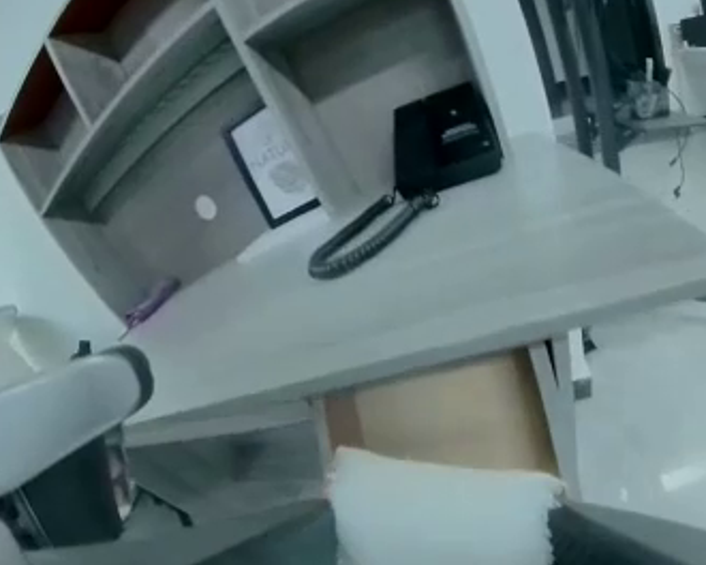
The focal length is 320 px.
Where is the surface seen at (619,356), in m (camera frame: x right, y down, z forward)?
(0.750, 0.191, 0.690)

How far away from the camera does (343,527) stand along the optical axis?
8.2 cm

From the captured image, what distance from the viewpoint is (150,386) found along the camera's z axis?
4.80 inches

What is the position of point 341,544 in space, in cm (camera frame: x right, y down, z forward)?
(-0.8, 8.0, 8.2)

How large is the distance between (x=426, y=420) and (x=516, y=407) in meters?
0.08

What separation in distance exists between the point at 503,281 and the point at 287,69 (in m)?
0.50

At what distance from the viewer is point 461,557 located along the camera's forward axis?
0.07 meters

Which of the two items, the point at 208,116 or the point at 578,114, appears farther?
the point at 578,114

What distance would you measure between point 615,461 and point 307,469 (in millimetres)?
757

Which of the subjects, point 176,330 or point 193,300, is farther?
point 193,300

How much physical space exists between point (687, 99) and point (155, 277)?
3958mm

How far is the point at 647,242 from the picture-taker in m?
0.13

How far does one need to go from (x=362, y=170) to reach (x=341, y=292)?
369mm

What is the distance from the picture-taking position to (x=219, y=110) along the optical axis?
1.885 ft

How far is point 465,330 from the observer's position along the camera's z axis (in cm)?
14.8

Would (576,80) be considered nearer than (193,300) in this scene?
No

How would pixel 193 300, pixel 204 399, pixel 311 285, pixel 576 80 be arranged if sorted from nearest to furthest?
1. pixel 204 399
2. pixel 311 285
3. pixel 193 300
4. pixel 576 80

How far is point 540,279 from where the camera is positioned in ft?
0.49

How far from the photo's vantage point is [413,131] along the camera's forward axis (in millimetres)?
413

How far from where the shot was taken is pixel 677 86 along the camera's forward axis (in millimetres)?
1782

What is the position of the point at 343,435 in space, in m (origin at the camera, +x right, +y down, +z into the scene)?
(-0.013, 0.133, 0.266)

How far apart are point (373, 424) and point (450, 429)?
7.4 centimetres

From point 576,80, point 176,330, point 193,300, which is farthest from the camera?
point 576,80
